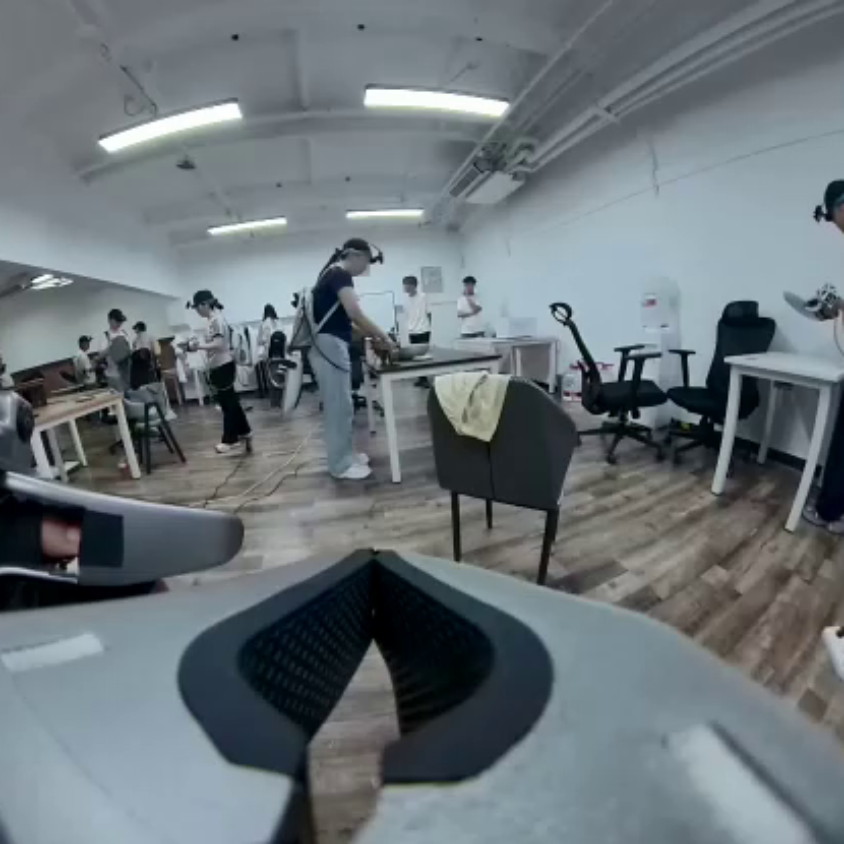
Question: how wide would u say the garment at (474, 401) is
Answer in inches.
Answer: 6.8 inches

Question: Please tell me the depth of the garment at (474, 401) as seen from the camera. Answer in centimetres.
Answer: 73.4 centimetres

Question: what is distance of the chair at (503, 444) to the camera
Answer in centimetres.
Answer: 76.6 centimetres

